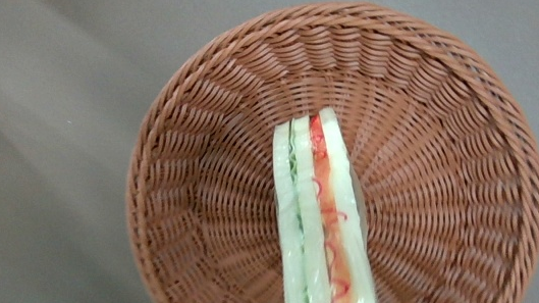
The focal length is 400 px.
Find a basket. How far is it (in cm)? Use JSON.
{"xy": [219, 120], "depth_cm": 31.1}
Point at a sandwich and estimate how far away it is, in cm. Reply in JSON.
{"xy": [323, 231], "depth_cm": 23.5}
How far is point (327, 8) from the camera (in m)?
0.247
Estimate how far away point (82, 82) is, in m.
0.323
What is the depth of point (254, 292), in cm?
34.2
